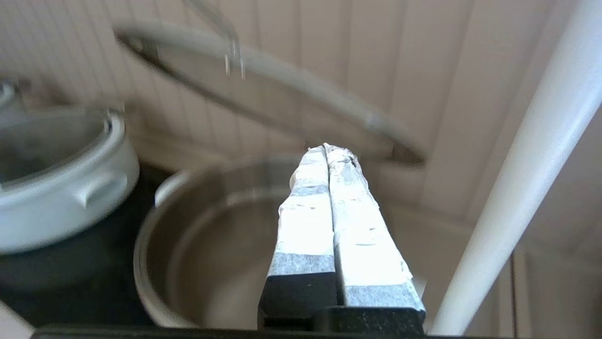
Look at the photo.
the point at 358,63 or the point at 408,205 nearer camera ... The point at 358,63.
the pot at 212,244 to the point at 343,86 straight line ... 32 cm.
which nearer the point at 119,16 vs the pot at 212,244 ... The pot at 212,244.
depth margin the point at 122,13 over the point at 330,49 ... 16 cm.
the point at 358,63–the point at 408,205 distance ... 26 cm.
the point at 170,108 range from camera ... 70 cm.
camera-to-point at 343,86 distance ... 46 cm.
